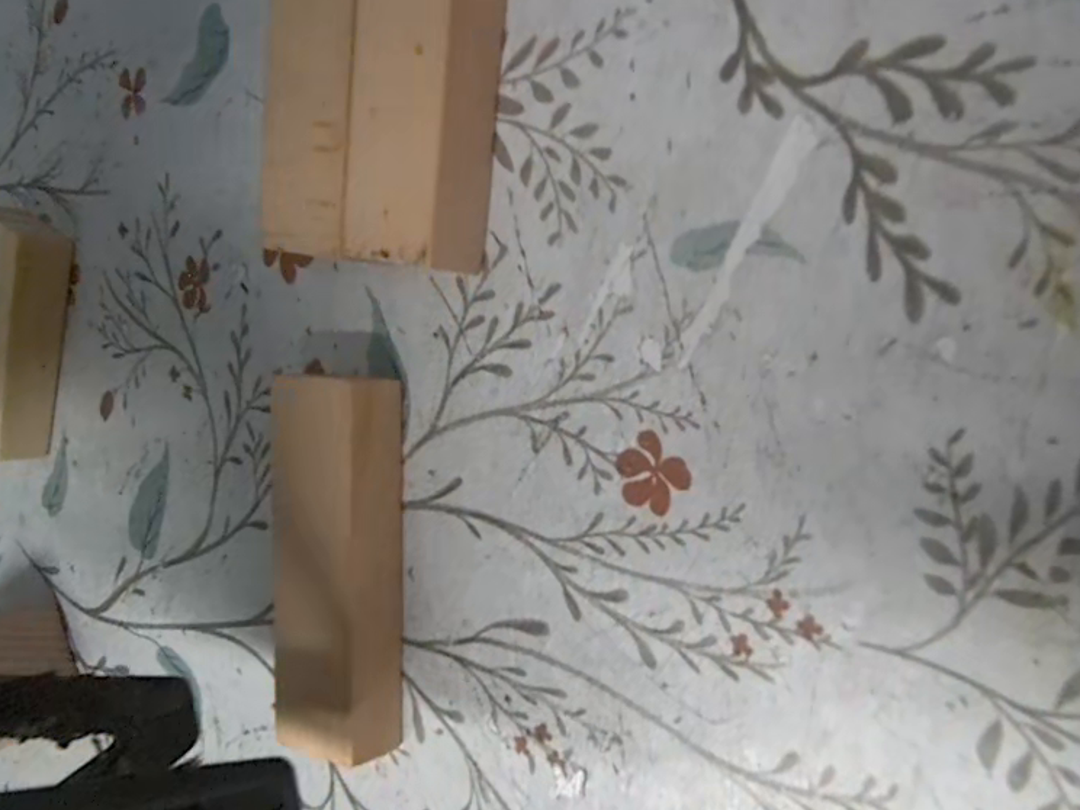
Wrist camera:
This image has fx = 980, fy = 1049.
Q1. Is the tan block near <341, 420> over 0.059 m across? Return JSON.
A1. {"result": false}

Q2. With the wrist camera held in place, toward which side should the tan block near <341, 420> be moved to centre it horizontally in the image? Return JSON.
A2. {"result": "right"}

